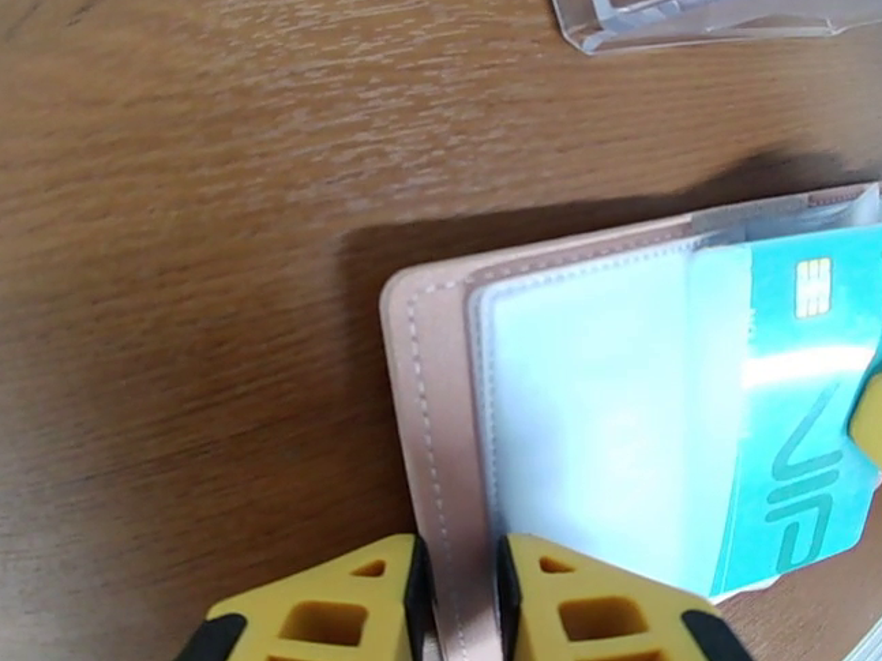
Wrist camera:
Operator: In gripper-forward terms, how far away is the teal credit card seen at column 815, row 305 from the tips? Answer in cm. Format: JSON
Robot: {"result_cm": 1.8}
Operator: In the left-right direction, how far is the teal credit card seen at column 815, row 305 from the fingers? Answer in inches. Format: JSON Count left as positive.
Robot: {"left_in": -2.4}
